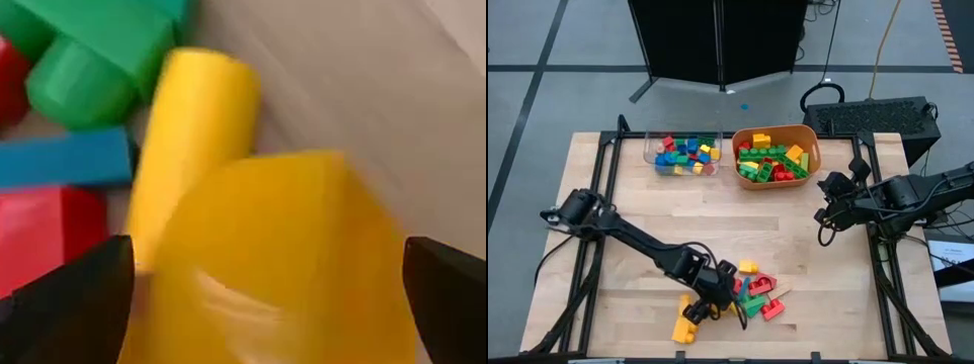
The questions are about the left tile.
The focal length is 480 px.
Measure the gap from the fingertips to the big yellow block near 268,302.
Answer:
My estimate: 2 cm.
